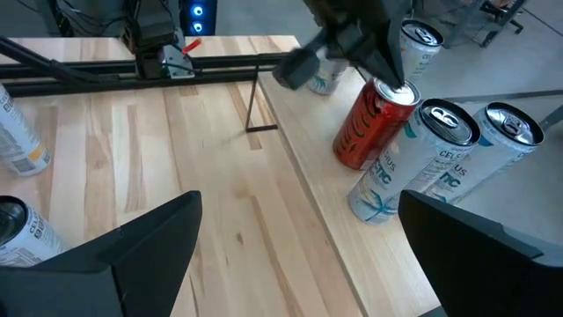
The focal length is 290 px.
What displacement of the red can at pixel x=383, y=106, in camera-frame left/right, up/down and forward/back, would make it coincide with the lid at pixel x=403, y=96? 0.022 meters right, 0.011 meters up, 0.002 meters forward
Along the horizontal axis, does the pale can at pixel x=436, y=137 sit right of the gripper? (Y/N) Y
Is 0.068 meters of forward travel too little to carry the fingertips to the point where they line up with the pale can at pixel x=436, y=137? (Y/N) Y
